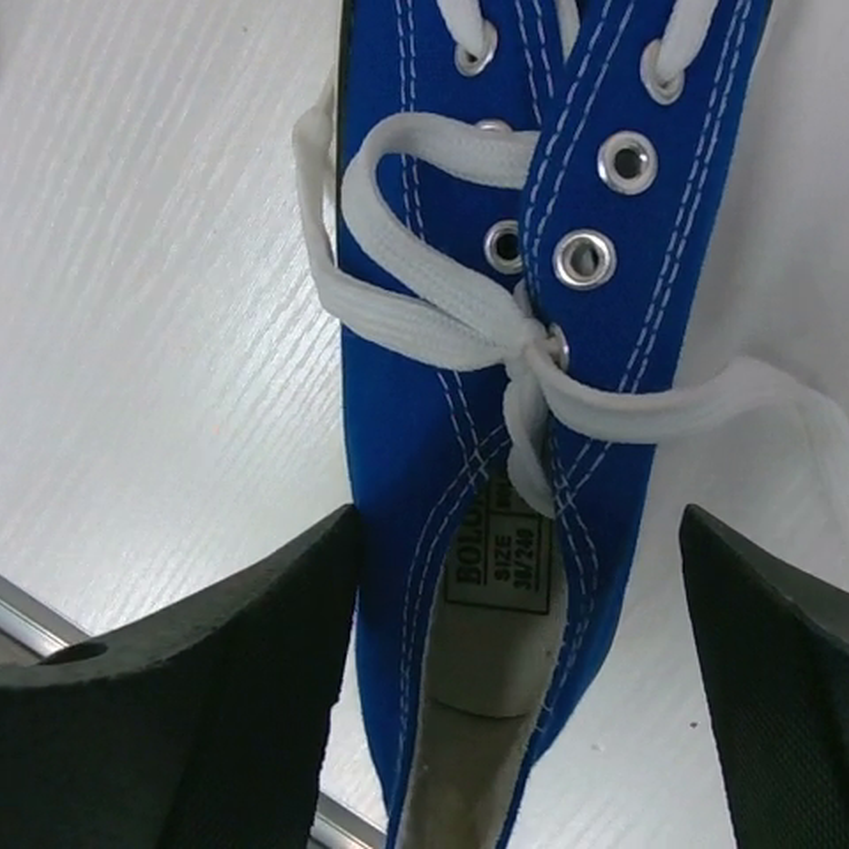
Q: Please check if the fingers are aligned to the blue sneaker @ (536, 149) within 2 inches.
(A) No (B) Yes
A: (A) No
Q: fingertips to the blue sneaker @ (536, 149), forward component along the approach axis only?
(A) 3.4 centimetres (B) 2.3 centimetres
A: (B) 2.3 centimetres
